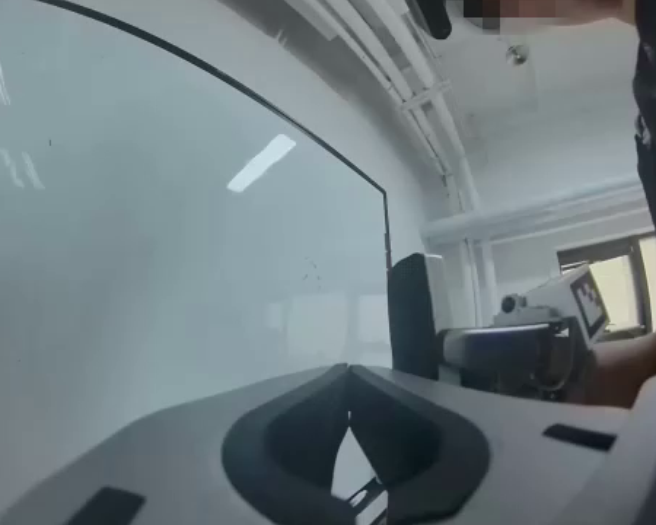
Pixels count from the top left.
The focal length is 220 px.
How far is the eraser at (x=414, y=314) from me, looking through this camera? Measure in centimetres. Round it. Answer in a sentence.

The range from the camera to the eraser at (x=414, y=314) is 16 centimetres.

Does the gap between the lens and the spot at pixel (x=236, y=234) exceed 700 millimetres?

No

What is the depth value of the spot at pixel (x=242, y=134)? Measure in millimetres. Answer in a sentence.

In camera coordinates, the spot at pixel (x=242, y=134) has a depth of 380 millimetres.

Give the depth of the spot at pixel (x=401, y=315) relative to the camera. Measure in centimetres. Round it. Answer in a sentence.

The z-distance from the camera to the spot at pixel (x=401, y=315) is 17 centimetres.

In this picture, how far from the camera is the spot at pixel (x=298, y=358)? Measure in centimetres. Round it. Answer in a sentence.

The estimated depth of the spot at pixel (x=298, y=358) from the camera is 39 centimetres.

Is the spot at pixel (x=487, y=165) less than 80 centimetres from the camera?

No

